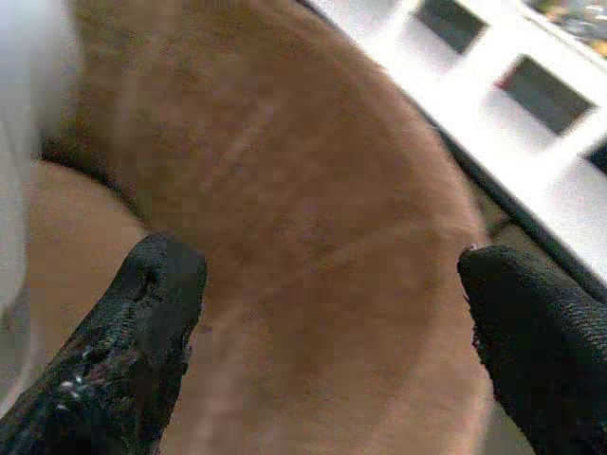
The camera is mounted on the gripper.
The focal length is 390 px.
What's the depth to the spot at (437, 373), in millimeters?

273mm.

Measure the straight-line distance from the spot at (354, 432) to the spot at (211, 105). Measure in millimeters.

395mm.

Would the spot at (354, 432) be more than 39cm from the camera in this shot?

No.

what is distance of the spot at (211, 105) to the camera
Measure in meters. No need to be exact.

0.48m.

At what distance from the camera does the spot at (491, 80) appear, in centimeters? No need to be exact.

101cm.

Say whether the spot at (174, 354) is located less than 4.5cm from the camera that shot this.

No.

